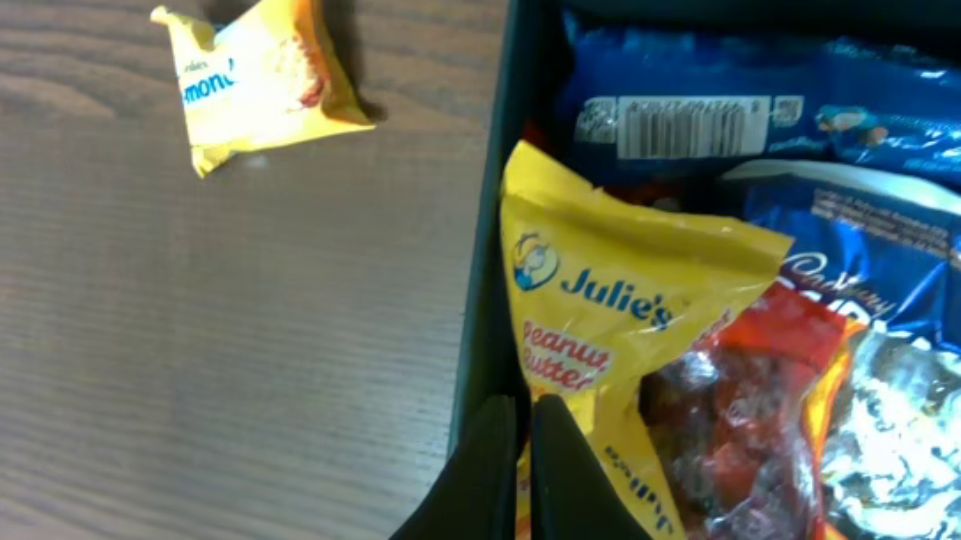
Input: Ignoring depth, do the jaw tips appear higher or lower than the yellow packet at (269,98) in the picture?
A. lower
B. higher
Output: A
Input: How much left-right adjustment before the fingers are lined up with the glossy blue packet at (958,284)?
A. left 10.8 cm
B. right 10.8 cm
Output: B
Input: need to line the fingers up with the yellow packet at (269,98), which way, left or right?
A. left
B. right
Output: A
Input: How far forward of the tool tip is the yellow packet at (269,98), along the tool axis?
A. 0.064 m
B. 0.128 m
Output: B
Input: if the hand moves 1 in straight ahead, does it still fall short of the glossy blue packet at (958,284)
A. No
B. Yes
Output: B
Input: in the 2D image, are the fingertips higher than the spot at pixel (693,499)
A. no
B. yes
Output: B
